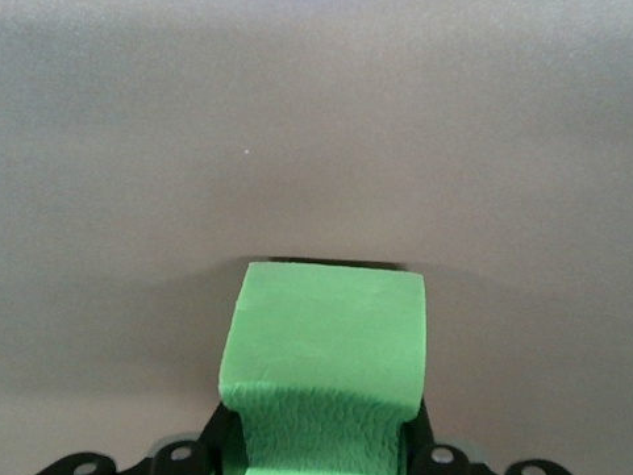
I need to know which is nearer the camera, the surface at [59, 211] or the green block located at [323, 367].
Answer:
The green block located at [323, 367] is the nearer one.
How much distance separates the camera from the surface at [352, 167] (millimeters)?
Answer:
Maybe 169 mm.
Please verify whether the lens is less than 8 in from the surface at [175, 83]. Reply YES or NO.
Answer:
YES.
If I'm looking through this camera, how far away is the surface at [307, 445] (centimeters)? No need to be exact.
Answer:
14 cm from the camera.
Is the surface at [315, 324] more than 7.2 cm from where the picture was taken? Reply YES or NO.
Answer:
YES.
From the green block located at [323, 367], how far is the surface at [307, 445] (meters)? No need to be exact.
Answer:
Looks like 0.02 m.
